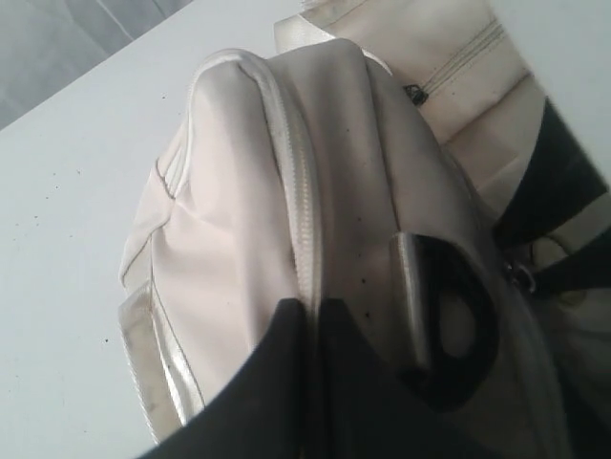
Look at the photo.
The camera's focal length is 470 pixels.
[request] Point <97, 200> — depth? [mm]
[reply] approx. 395 mm
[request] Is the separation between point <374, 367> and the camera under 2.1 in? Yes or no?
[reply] no
